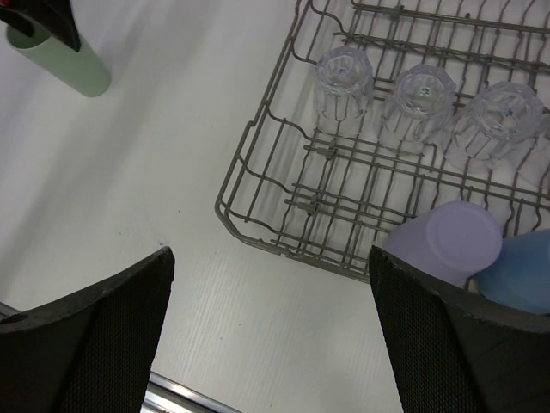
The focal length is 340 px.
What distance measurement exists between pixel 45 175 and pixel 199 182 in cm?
26.5

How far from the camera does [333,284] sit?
0.417 m

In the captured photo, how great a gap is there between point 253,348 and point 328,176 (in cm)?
23.8

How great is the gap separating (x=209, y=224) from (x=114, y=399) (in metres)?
0.376

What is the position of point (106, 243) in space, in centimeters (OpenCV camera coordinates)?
(-24.1, 5.2, 48.4)

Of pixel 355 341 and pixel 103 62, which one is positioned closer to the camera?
pixel 355 341

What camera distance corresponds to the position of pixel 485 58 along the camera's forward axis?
46.4 cm

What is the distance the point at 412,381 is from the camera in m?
0.102

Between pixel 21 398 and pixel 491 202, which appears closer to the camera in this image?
pixel 21 398

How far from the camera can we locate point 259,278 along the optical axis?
43.5cm

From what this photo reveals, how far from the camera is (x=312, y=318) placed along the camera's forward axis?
16.15 inches

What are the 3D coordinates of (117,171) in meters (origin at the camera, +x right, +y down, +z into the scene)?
(-0.240, -0.055, 0.515)

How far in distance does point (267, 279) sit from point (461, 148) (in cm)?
28.5

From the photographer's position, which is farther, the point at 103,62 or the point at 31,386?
the point at 103,62

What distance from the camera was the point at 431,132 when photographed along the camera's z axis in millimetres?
400

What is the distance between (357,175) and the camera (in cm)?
44.9

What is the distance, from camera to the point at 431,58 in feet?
1.575

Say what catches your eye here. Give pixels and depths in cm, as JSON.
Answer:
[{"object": "lavender cup", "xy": [446, 242], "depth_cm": 27.5}]
